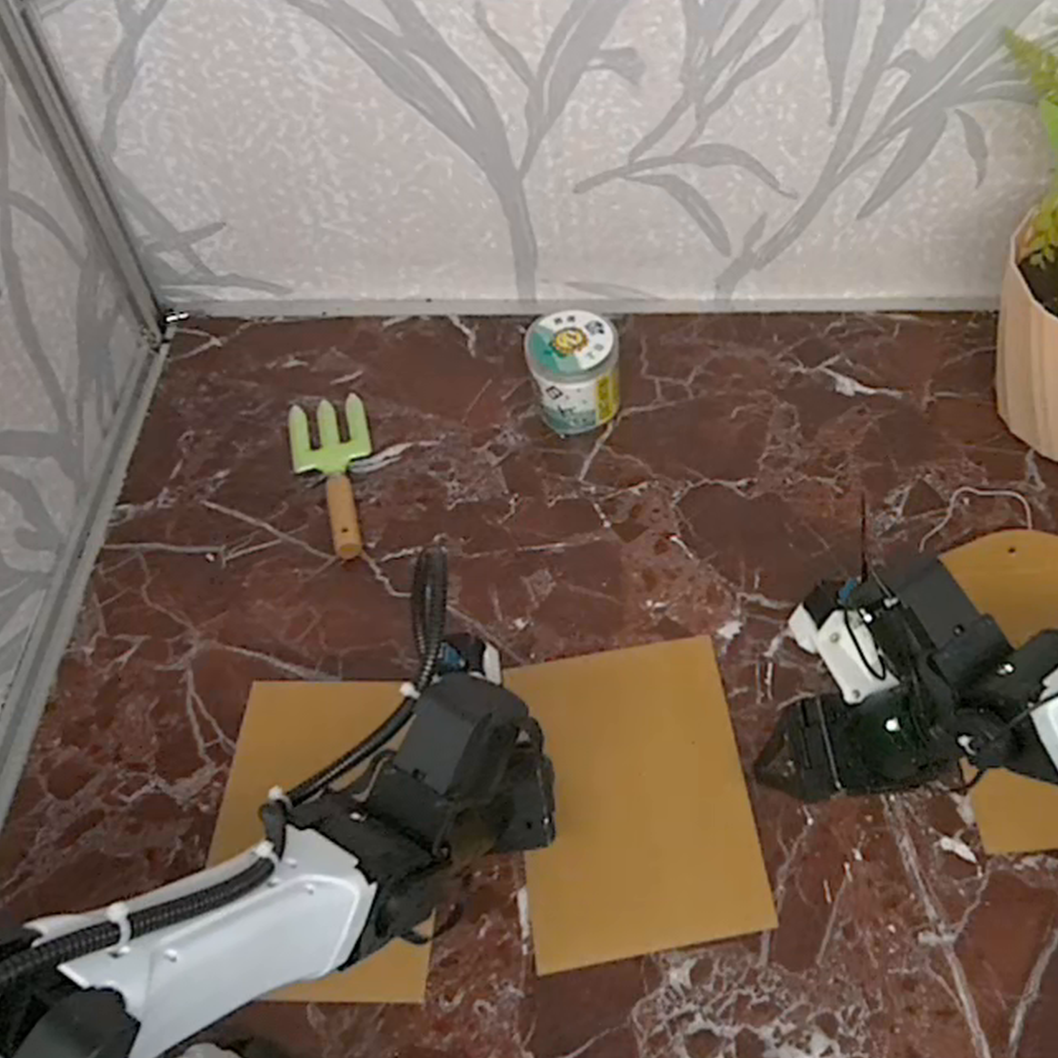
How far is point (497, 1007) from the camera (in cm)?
81.4
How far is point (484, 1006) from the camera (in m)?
0.817
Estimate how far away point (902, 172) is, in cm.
115.7
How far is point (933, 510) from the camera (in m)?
1.071
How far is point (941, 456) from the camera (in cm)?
111.4
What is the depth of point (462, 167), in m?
1.139
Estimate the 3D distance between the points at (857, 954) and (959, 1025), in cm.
7.8
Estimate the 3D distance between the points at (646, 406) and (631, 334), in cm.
9.3
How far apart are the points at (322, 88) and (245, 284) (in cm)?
26.9
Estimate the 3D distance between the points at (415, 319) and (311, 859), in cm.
69.9
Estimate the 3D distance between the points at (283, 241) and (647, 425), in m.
0.411
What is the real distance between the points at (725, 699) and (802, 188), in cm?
49.4
